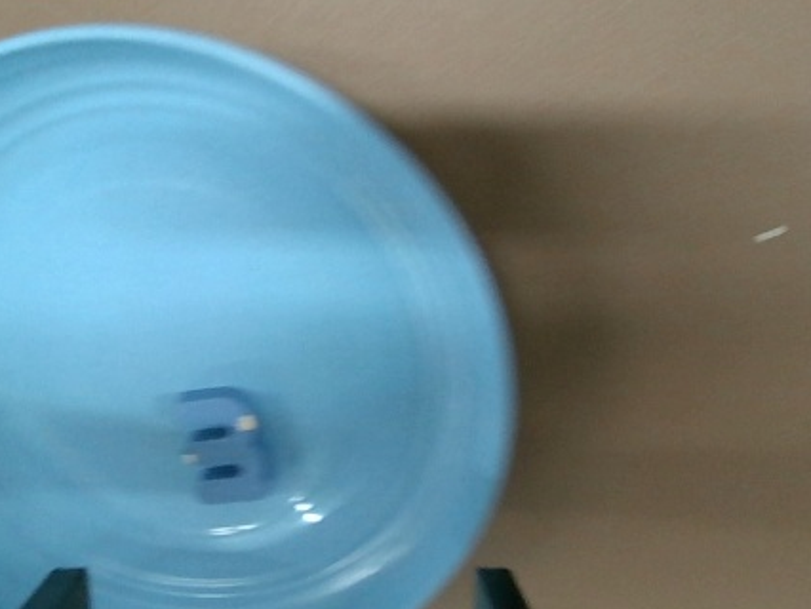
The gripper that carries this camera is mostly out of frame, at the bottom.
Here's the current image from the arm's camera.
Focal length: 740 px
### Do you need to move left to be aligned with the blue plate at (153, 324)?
Yes

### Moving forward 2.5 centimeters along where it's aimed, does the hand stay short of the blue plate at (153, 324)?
Yes

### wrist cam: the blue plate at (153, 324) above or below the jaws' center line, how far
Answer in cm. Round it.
up by 5

